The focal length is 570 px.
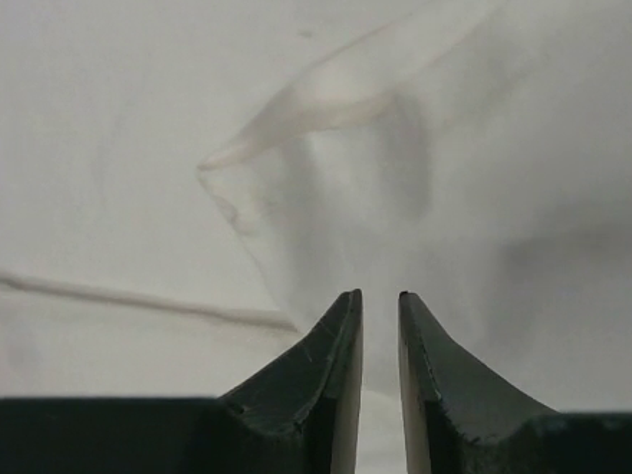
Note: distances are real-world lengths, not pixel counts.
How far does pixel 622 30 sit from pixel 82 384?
31.9 centimetres

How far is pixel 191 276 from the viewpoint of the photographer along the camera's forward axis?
263 mm

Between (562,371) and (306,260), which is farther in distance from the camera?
(306,260)

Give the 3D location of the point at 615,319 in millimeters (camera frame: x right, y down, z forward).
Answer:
(96, 27, 171)

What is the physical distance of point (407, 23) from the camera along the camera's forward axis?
179 mm

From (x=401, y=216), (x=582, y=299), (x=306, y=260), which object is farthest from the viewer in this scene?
(x=306, y=260)

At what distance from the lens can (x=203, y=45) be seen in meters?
0.222

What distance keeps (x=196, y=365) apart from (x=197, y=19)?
157 mm

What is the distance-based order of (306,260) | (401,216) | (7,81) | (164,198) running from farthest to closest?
(7,81)
(164,198)
(306,260)
(401,216)

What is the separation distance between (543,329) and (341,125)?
10.0 cm

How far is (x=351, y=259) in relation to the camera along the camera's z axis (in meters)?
0.216

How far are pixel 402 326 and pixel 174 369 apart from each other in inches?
7.68

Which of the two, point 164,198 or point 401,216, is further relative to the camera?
point 164,198

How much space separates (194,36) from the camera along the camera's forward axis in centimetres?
22.3

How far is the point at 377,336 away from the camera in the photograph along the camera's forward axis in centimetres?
22.0

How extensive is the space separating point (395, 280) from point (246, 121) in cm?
8.4

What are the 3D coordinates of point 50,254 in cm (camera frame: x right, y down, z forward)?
(-13.8, 0.9, 31.3)

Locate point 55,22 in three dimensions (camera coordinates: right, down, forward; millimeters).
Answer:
(-113, -94, 261)

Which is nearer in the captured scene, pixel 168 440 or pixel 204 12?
pixel 168 440

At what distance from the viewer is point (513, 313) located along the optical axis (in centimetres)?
18.8

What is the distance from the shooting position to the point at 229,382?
0.890 feet

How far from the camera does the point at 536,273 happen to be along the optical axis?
0.180m

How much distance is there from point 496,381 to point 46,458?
2.68 inches
